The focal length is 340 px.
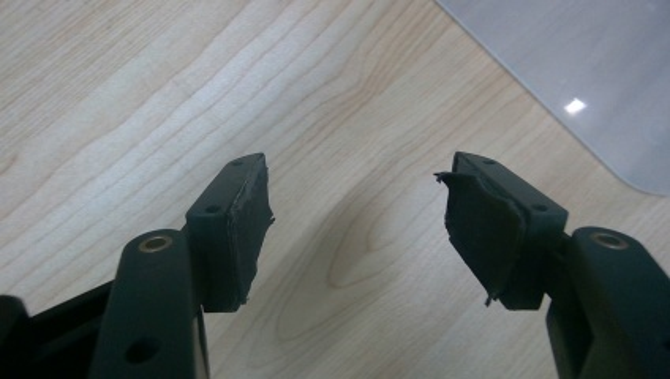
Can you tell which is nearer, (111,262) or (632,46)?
(111,262)

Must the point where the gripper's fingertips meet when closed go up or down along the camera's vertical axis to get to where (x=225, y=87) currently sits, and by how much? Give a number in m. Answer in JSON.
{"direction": "up", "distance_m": 0.041}

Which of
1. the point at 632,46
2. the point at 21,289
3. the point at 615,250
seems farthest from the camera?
the point at 632,46

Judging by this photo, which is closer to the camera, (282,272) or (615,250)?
(615,250)

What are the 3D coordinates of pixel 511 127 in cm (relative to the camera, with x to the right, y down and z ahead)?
(8.0, -2.9, 15.6)

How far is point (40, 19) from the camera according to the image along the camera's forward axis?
0.15m

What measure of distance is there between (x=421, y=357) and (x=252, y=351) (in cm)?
7.0

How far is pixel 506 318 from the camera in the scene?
0.477ft

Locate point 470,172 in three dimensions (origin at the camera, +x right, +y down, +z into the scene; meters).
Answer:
(0.039, -0.005, 0.099)

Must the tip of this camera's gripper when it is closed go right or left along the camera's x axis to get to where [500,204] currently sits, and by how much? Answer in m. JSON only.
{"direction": "right", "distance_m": 0.035}

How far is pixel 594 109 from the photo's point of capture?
0.16 m

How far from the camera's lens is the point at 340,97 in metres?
0.15

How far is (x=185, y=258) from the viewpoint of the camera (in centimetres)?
6.9

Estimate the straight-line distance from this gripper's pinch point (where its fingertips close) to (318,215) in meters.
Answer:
0.04

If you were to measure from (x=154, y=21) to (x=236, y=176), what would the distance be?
4.38 inches

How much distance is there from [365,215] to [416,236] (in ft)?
0.08

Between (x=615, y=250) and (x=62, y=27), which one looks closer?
(x=615, y=250)

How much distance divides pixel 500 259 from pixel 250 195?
65mm

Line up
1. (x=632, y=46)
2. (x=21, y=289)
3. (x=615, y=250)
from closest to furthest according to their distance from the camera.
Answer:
1. (x=615, y=250)
2. (x=21, y=289)
3. (x=632, y=46)

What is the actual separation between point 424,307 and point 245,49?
0.14m

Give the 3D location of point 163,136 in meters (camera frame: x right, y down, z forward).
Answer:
(-0.075, -0.023, 0.149)

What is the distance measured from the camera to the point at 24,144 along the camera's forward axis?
146 millimetres

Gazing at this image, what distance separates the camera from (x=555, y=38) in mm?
161

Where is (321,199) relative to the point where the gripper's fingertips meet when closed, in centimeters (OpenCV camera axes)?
(-1.1, 0.9, 4.1)

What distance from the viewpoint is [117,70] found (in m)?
0.15

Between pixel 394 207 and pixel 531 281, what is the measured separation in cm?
7.4

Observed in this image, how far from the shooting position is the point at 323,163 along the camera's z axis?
0.15 m
